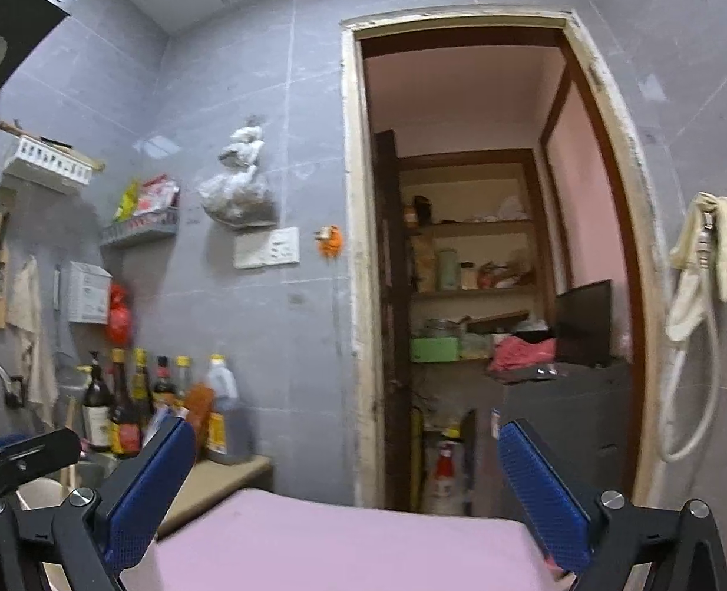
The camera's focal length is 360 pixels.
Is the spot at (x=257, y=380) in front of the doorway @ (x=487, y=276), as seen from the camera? Yes.
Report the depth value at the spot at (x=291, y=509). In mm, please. About 503 millimetres.
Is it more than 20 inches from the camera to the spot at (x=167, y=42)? Yes.
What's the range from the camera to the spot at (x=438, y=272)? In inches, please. About 80.9 inches.
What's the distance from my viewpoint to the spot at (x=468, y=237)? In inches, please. About 82.1 inches.
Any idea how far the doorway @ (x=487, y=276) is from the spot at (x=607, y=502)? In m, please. About 2.043 metres.
